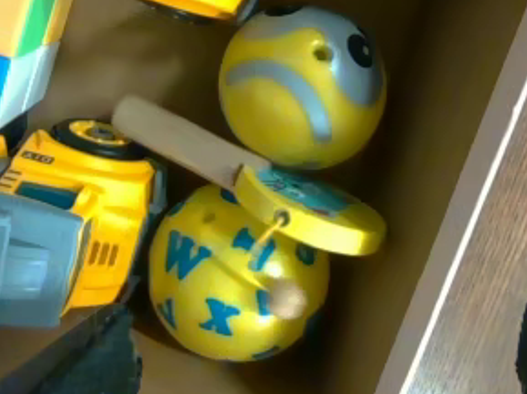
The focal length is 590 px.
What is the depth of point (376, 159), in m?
0.24
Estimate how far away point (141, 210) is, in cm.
20.0
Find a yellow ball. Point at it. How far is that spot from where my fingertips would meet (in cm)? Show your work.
Where the fingertips would meet: at (328, 333), depth: about 9.5 cm
Yellow ball: at (216, 298), depth: about 18.7 cm
Forward = object depth - fingertip depth = 18.7 - 9.5 = 9.2 cm
Right of the fingertips: about -3.7 cm
Down from the fingertips: about 2.2 cm
Distance = sqrt(forward^2 + right^2 + down^2) = sqrt(9.2^2 + (-3.7)^2 + 2.2^2) = 10.2 cm
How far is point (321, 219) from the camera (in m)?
0.17
